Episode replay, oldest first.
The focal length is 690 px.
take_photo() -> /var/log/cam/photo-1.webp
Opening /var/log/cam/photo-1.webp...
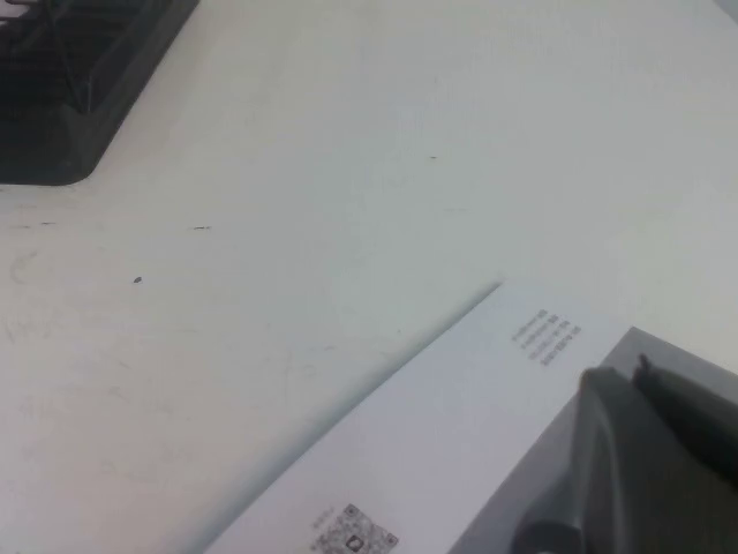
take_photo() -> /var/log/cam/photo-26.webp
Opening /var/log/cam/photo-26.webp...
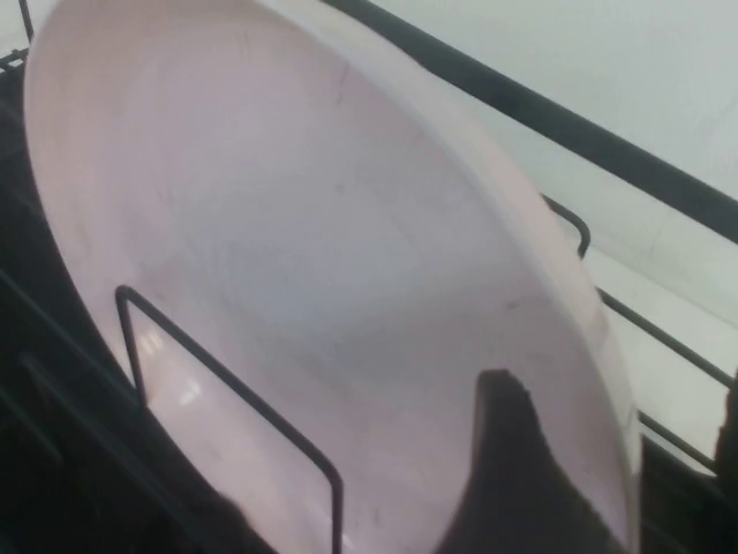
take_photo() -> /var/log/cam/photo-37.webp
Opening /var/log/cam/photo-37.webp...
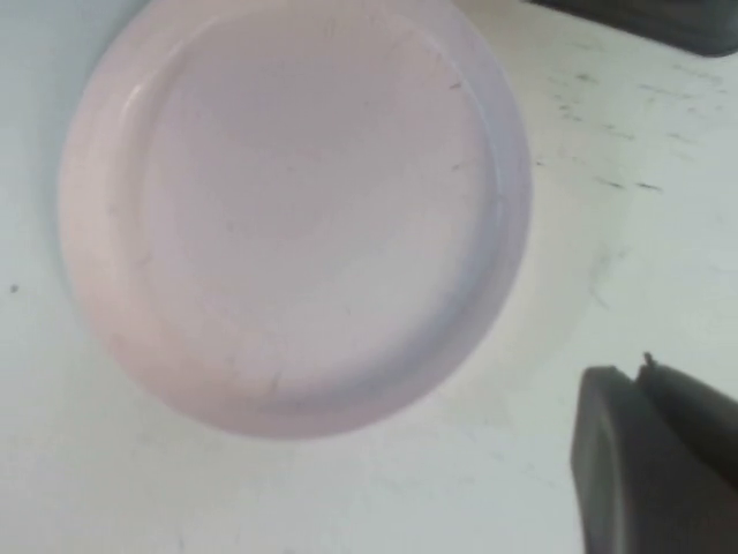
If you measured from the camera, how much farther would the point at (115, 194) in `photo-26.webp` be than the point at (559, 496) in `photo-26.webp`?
Roughly 12.4 cm farther from the camera.

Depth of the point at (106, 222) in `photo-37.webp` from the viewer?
The depth is 30.5 cm.

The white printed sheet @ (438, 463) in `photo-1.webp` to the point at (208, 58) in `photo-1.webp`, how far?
approx 39.6 cm

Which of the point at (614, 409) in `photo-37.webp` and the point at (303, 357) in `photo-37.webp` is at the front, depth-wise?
The point at (614, 409) in `photo-37.webp`, I think.

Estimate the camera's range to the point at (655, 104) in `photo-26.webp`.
Roughly 28.3 cm from the viewpoint.

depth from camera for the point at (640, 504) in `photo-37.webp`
Depth: 7.3 cm.

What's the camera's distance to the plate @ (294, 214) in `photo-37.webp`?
Depth: 29.4 cm.

